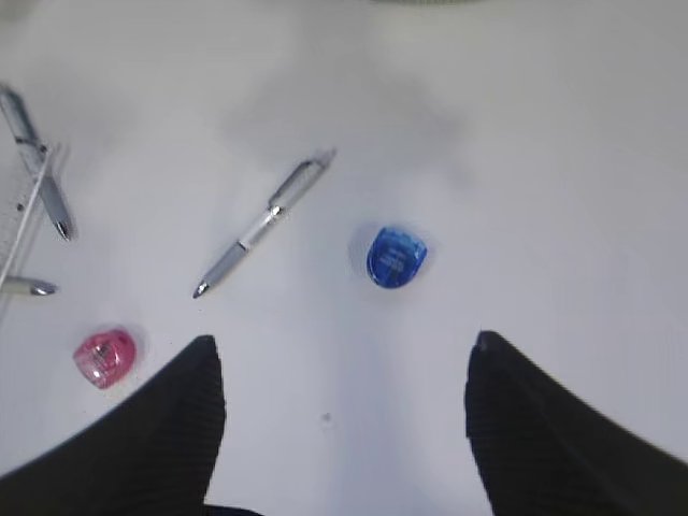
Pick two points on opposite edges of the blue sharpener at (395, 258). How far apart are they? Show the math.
Physical span ≈ 3.7 cm
Opposite edges: (371, 244), (418, 272)
Span in pixels = √((418 - 371)² + (272 - 244)²) = 55 px
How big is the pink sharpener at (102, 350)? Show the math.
Physical span ≈ 3.9 cm
Opposite edges: (89, 337), (126, 374)
Span in pixels = √((126 - 89)² + (374 - 337)²) = 52 px
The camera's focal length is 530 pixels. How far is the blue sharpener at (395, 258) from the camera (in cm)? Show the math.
Distance from the camera = focal length × physical span / span in pixels = 530 × 3.7 / 55 = 35.7 cm
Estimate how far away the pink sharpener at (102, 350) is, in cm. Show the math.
Distance from the camera = focal length × physical span / span in pixels = 530 × 3.9 / 52 = 39.8 cm
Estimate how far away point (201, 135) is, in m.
0.405
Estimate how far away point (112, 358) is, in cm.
39.0
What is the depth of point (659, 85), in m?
0.352
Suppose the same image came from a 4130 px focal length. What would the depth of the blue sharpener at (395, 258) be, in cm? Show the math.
Distance from the camera = focal length × physical span / span in pixels = 4130 × 3.7 / 55 = 277.8 cm
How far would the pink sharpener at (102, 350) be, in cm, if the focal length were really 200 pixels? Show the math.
Distance from the camera = focal length × physical span / span in pixels = 200 × 3.9 / 52 = 15.0 cm
